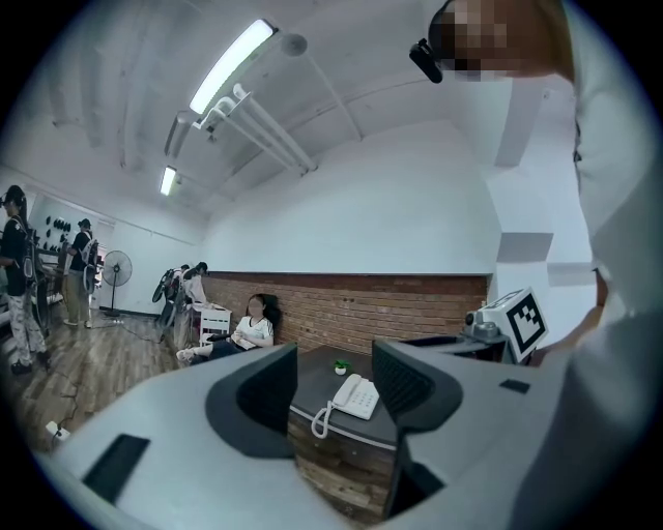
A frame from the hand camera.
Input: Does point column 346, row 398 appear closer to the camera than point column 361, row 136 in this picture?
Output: Yes
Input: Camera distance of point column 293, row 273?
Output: Approximately 1.66 metres
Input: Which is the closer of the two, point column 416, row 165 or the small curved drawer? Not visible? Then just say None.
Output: None
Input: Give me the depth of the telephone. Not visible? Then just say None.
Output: Approximately 0.54 metres
